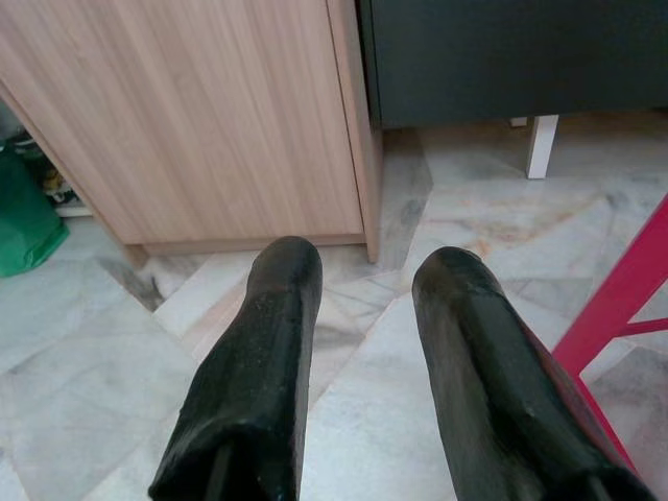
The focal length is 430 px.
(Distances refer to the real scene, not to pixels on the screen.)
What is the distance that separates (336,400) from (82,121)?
638 millimetres

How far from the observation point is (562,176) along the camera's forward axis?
0.997 meters

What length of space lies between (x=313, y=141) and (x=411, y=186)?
1.415ft

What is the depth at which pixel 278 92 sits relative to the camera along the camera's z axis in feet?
2.085

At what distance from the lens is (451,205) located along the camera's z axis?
98.9 cm

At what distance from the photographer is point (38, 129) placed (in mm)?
729

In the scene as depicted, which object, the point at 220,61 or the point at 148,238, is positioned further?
the point at 148,238

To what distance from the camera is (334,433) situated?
66.3 centimetres

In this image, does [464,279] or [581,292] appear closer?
[464,279]

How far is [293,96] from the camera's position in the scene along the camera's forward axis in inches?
25.15

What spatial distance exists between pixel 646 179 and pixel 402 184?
0.551 metres

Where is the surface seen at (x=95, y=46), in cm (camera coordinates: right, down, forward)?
(-35.8, -30.1, 61.0)

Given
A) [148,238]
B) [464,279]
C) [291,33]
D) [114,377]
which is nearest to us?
[464,279]

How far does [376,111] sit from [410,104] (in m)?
0.067

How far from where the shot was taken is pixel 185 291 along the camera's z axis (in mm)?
924

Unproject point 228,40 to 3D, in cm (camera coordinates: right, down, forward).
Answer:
(-15.6, -29.6, 58.4)

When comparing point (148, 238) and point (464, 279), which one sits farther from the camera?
point (148, 238)

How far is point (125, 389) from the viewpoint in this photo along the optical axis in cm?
77.6

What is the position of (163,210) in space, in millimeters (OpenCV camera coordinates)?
(-356, -83, 845)

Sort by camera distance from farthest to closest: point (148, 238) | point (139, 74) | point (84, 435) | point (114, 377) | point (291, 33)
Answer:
point (148, 238) → point (114, 377) → point (84, 435) → point (139, 74) → point (291, 33)

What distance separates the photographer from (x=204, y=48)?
0.596 m

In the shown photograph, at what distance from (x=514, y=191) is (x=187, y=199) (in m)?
0.729

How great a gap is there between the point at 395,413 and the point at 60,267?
2.961 ft
